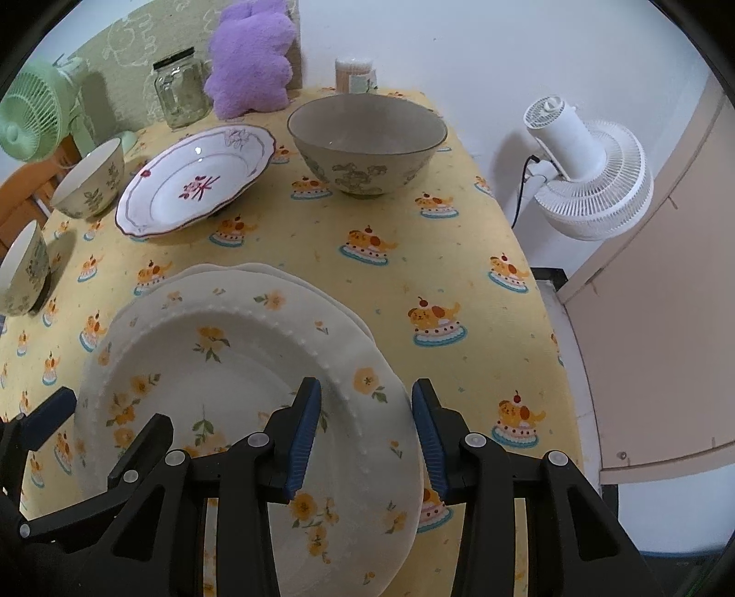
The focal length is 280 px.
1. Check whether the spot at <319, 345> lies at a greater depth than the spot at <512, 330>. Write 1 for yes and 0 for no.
0
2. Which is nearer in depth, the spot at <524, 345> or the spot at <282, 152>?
The spot at <524, 345> is in front.
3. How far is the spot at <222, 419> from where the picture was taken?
Approximately 12.5 cm.
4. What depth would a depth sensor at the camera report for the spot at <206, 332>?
I'd estimate 13.3 cm.
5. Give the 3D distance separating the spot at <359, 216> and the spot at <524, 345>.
Straight line: 16.4 cm.
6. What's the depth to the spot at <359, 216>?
Depth: 22.5 cm.
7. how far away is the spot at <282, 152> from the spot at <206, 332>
I'd say 23.3 cm.
